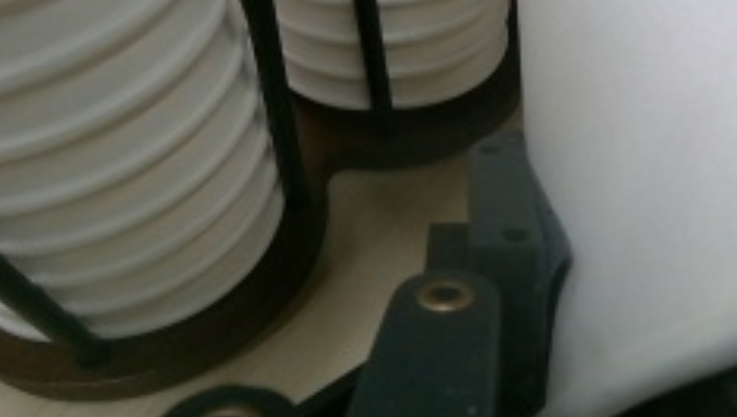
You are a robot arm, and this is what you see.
**Question:** Now determine: the surface at [177, 365] or the surface at [556, 286], which is farther from the camera?
**Answer:** The surface at [177, 365].

**Question:** Which sits in front relative to the camera, the surface at [255, 23] or the surface at [697, 333]?
**Answer:** The surface at [697, 333].

**Question:** hey which is further back, the surface at [302, 346] or the surface at [249, 393]
**Answer:** The surface at [302, 346].

**Question:** How far does the camera sit from the surface at [534, 340] in inches? No need to be exact.
**Answer:** Roughly 3 inches.

